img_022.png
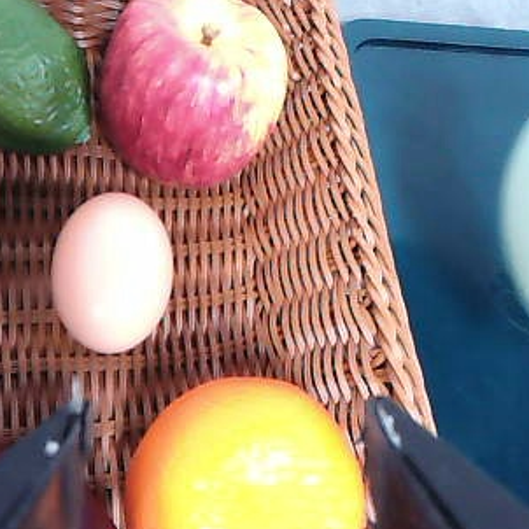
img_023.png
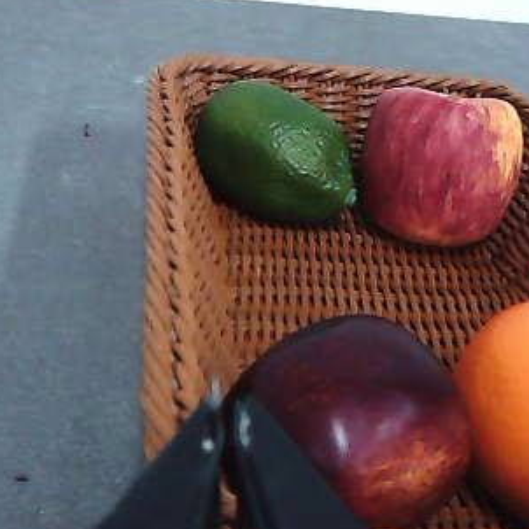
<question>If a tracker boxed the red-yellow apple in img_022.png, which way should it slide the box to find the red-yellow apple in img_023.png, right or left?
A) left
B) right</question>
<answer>B</answer>
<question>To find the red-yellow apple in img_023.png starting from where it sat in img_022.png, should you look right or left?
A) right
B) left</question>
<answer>A</answer>
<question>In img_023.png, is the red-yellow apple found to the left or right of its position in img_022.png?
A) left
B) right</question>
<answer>B</answer>
